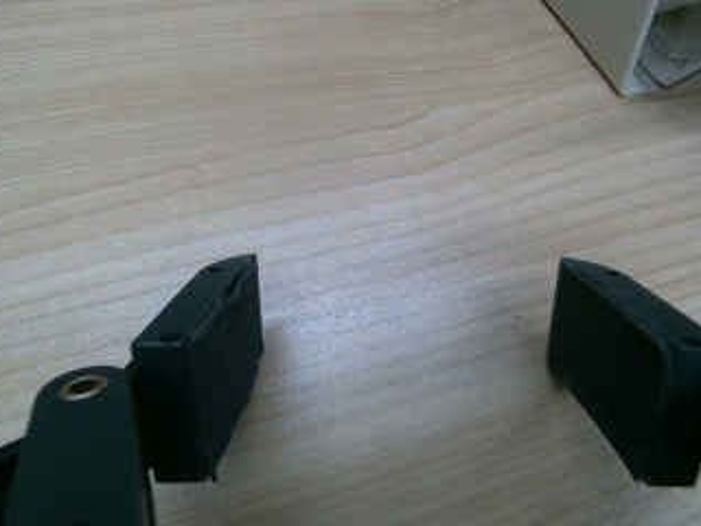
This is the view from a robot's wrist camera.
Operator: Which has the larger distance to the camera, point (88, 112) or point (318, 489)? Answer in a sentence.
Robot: Depth comparison of point (88, 112) and point (318, 489): the farther is point (88, 112).
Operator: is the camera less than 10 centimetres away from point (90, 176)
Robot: No
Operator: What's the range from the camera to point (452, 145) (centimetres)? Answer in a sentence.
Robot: Point (452, 145) lies at roughly 13.8 centimetres from the camera.
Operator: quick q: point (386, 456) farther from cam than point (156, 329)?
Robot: Yes
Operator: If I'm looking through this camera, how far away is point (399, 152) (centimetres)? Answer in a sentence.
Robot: Point (399, 152) sits 13.7 centimetres from the camera.
